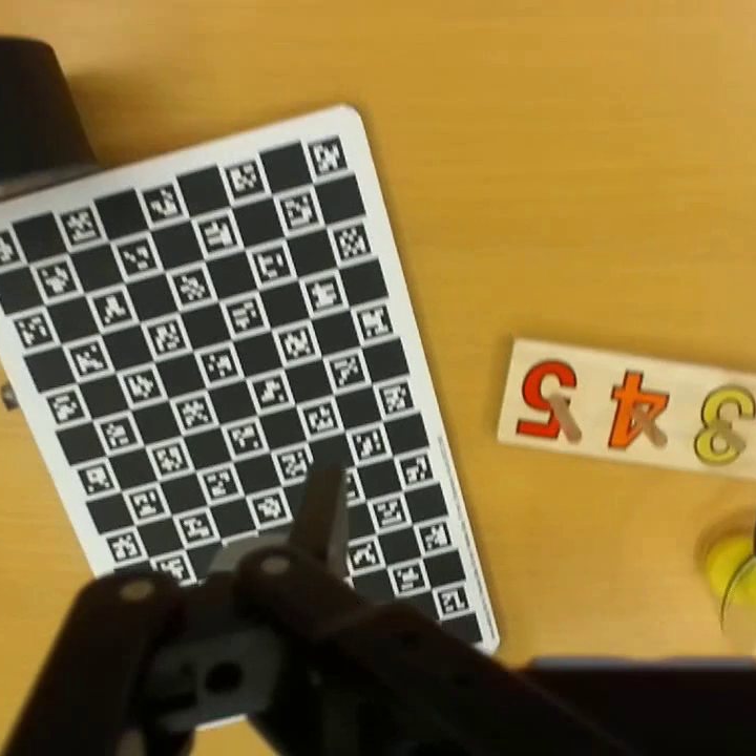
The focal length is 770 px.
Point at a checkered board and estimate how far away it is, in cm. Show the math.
Pixel: (190, 290)
Edges: (52, 476), (427, 375)
Span in the image = sqrt((427 - 52)^2 + (476 - 375)^2) = 388 px
Real span: about 19.8 cm
Depth = focal length * real span / span in the image = 770 * 19.8 / 388 = 39.3 cm
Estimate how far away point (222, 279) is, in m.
0.37
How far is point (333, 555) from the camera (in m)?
0.13
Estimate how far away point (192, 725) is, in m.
0.11
